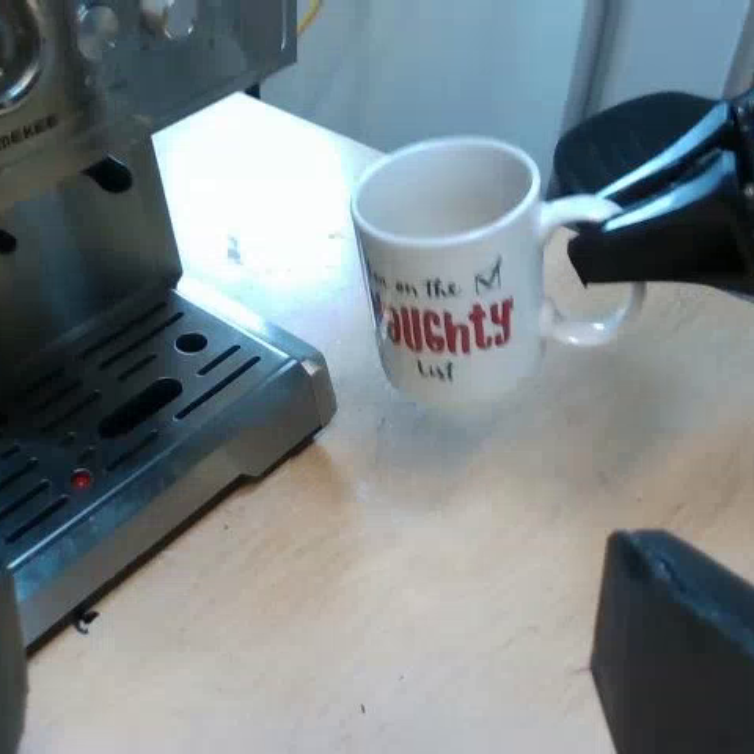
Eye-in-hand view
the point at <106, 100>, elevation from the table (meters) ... 0.25
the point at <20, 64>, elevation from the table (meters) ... 0.27
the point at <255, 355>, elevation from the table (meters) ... 0.06
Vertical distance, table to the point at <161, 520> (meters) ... 0.03
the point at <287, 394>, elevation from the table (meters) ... 0.05
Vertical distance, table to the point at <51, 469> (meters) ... 0.06
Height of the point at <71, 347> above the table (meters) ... 0.06
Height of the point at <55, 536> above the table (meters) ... 0.06
